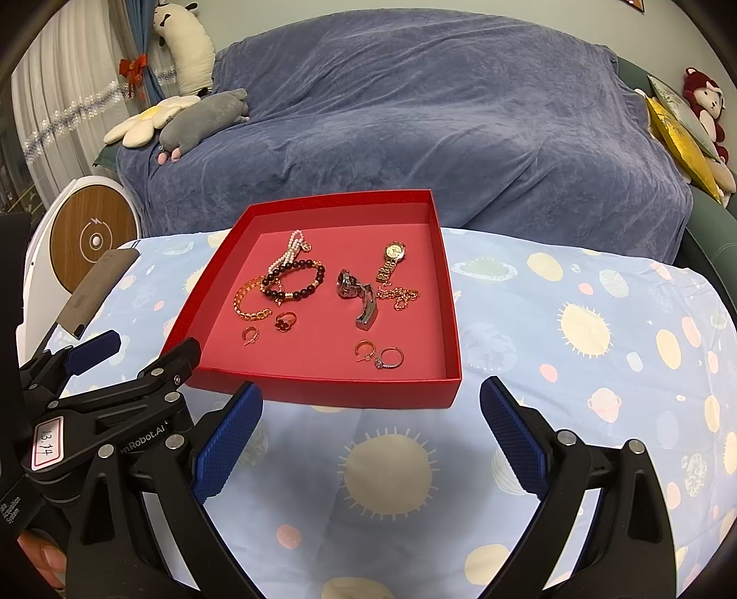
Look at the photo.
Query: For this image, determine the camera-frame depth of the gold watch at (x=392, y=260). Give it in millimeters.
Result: Roughly 299 mm
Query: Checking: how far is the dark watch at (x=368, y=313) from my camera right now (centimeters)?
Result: Roughly 25.3 cm
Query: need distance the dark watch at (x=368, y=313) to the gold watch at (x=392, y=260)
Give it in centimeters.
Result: Roughly 7.5 cm
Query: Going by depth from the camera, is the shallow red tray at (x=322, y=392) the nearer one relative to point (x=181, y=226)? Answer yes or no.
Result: Yes
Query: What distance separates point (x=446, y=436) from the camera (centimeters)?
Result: Roughly 18.1 cm
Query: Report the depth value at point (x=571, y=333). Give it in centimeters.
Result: Roughly 22.1 cm
